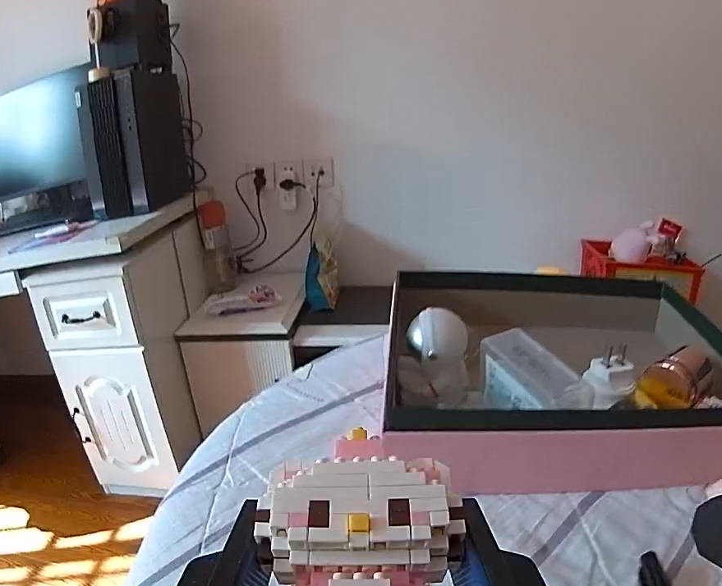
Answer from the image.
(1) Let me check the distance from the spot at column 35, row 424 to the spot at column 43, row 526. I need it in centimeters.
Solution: 59.7 cm.
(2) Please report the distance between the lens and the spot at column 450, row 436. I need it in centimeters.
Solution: 26.7 cm.
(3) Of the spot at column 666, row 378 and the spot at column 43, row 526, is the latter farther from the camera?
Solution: Yes.
